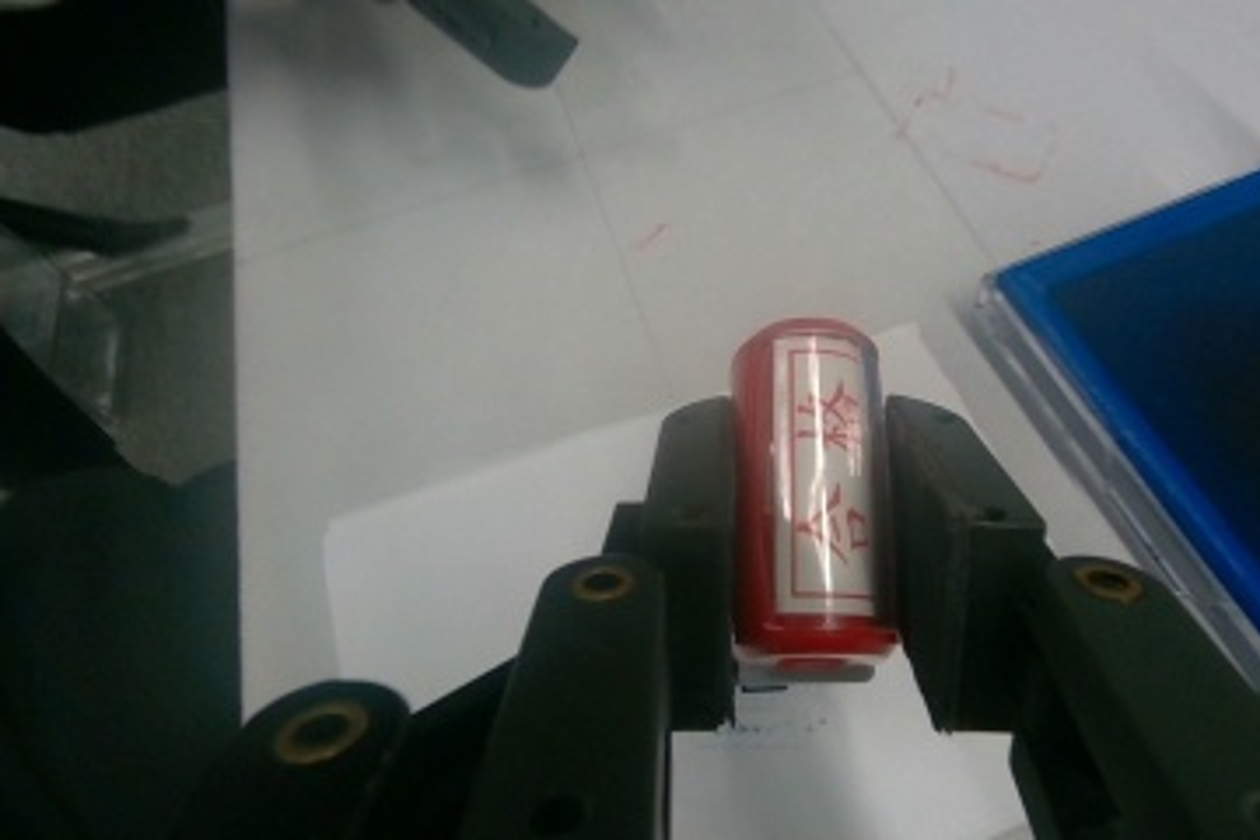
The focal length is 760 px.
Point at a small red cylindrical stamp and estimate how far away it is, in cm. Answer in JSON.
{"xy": [817, 635], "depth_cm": 8.4}
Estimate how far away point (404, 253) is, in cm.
21.7
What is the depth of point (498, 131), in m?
0.240
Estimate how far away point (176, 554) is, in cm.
27.5
